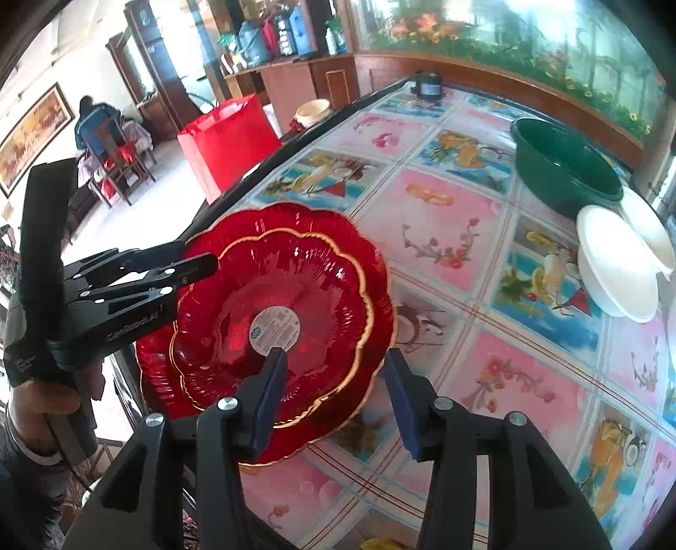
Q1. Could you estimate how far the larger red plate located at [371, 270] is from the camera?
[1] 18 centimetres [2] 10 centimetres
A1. 1

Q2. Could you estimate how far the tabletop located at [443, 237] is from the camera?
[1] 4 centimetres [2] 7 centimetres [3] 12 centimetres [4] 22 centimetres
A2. 4

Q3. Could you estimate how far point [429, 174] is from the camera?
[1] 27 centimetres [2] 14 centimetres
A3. 1

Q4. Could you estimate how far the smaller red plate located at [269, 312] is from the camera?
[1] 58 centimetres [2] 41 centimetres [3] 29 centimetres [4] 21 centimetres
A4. 4

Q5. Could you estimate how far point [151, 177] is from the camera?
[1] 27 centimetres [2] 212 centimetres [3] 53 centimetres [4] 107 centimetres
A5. 2

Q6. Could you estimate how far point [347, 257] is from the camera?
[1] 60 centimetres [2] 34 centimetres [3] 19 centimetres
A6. 3

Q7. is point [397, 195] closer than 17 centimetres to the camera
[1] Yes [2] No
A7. 2

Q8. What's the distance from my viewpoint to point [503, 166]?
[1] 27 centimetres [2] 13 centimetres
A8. 1

